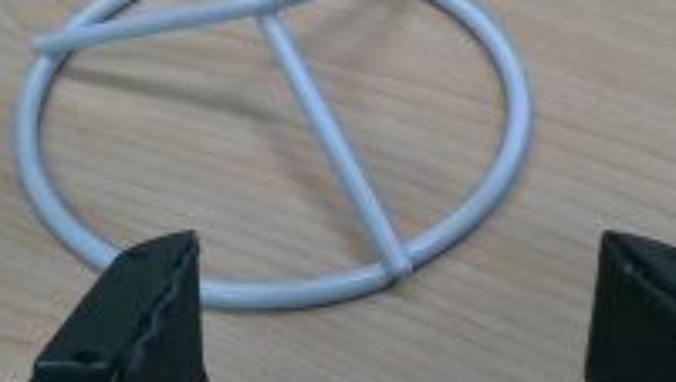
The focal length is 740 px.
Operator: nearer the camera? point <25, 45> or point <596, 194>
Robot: point <596, 194>
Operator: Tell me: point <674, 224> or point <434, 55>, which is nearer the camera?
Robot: point <674, 224>
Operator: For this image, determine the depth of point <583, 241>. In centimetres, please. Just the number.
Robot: 17.1
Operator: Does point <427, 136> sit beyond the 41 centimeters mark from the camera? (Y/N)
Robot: N
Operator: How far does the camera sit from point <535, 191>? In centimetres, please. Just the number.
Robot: 18.1
